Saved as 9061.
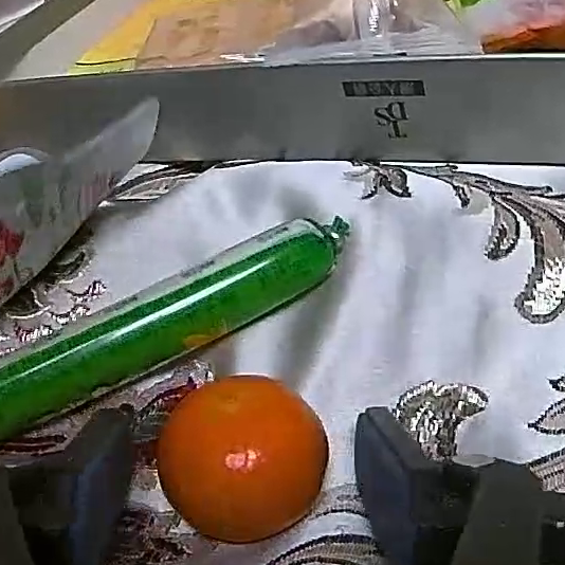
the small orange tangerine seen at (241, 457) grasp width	0.030 m
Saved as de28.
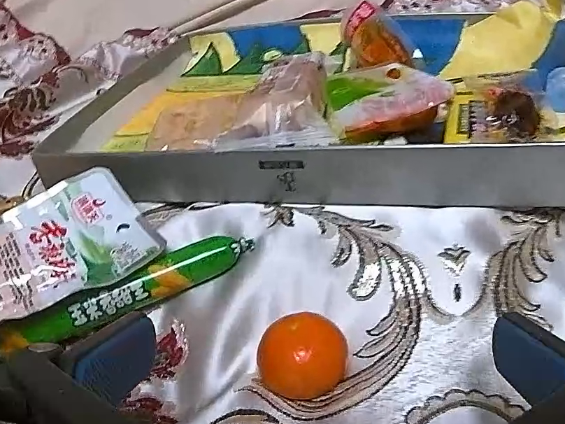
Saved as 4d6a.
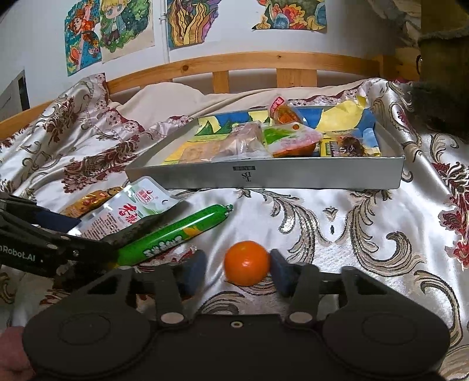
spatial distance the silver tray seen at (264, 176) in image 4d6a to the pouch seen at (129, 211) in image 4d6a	0.147 m
